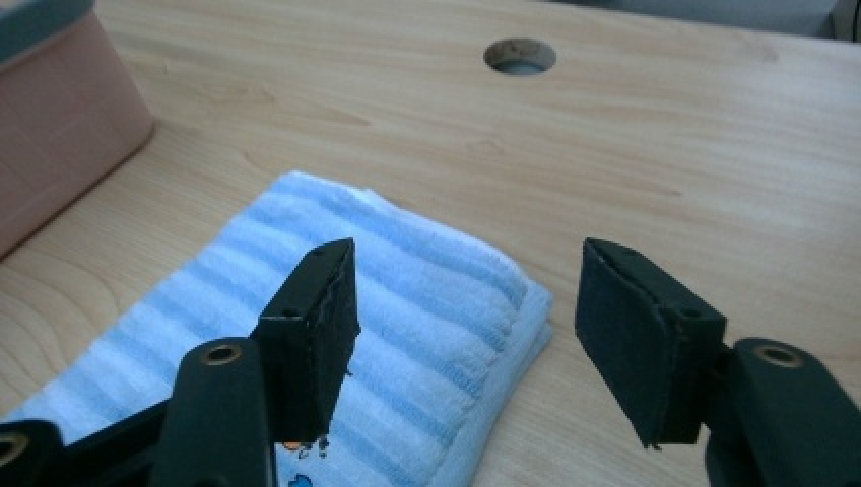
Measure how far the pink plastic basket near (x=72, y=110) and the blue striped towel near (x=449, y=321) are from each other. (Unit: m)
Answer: 0.217 m
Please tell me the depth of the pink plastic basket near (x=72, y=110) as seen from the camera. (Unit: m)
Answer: 0.219 m
